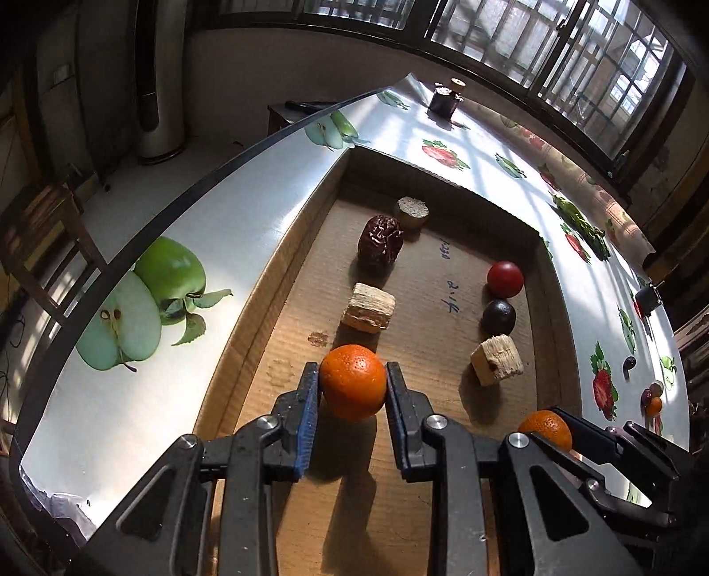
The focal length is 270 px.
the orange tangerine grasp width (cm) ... 2.7
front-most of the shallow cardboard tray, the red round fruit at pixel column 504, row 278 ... shallow cardboard tray
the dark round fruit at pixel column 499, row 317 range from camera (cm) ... 16.4
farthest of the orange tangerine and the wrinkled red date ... wrinkled red date
